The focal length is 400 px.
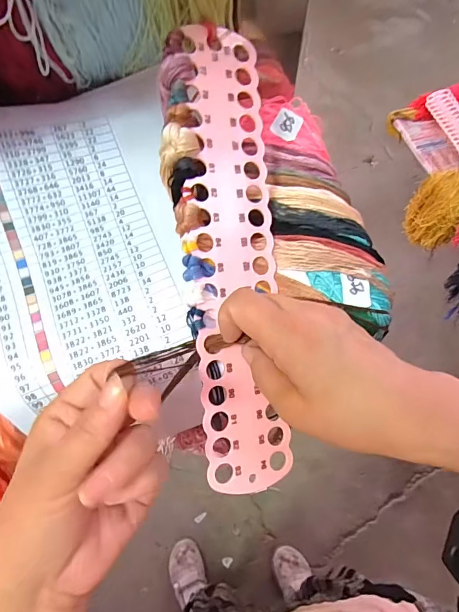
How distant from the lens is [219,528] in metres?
1.102

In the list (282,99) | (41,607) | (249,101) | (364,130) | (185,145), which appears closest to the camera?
(41,607)

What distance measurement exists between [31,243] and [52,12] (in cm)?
13.8

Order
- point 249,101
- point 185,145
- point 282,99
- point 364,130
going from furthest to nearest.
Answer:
point 364,130 → point 282,99 → point 249,101 → point 185,145

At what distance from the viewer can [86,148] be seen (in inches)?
11.75

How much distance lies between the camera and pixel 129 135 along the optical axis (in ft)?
0.999

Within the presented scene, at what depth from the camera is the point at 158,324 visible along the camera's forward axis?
25.5 centimetres

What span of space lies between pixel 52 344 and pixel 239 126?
0.604ft

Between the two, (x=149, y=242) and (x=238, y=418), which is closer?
(x=238, y=418)

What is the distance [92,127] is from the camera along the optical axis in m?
0.302

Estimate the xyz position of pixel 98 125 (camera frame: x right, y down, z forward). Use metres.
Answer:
(-0.100, -0.138, 0.303)

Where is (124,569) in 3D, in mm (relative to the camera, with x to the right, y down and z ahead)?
(-277, 693, 1047)

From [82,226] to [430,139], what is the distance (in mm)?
909

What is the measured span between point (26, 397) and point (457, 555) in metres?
0.251

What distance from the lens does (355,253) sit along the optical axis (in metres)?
0.263

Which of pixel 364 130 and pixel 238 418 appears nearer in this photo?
pixel 238 418

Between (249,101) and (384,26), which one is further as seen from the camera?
(384,26)

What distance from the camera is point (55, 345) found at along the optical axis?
0.823ft

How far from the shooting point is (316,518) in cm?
112.4

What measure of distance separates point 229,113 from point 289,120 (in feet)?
0.240

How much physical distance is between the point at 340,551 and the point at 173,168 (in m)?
1.185

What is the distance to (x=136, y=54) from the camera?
0.286 meters

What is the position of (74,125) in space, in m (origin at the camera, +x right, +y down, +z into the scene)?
(-0.117, -0.136, 0.299)
